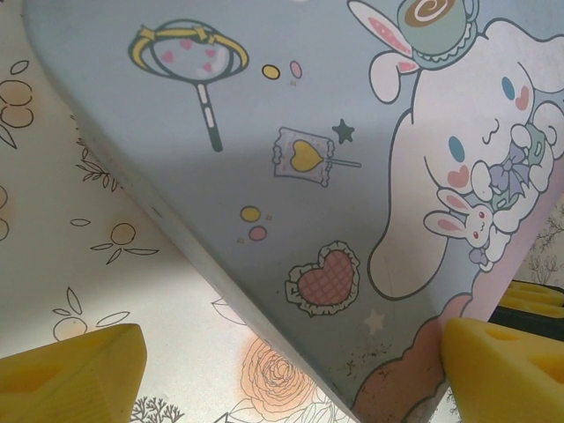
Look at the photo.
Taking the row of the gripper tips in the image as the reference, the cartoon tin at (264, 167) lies above it.
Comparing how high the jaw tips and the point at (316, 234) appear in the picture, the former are lower.
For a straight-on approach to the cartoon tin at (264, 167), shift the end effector 1 cm to the left and 5 cm up.
